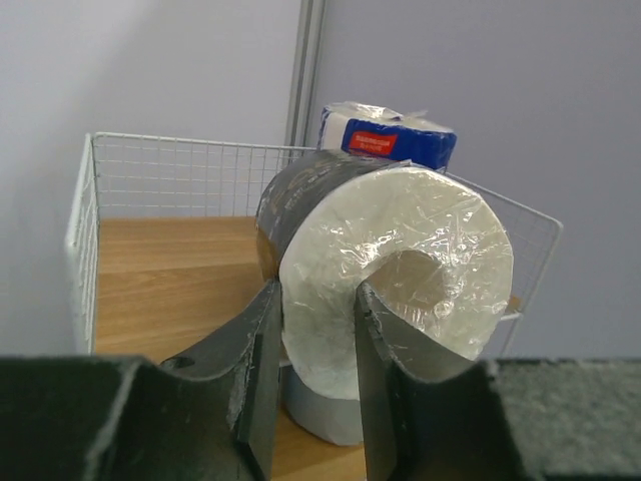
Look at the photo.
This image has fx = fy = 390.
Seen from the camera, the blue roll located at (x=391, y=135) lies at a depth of 27 centimeters.
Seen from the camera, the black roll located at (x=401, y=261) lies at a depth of 16 centimeters.
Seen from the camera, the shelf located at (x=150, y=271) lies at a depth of 26 centimeters.
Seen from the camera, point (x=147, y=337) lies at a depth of 20 centimeters.
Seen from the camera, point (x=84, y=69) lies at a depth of 43 centimeters.
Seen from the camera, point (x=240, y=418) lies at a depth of 7 centimeters.
